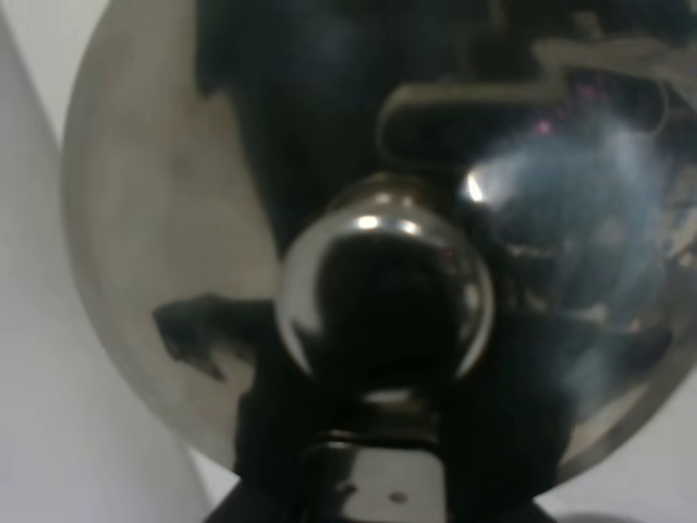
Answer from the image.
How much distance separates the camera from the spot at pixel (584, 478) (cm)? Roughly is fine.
28 centimetres.
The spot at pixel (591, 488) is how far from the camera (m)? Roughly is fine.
0.28 metres.
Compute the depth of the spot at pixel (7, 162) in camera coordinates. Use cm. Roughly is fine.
37 centimetres.
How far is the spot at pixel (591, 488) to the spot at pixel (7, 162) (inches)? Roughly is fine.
14 inches.
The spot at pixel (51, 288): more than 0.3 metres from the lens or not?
Yes.
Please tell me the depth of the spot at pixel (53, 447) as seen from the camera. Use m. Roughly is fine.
0.39 metres.
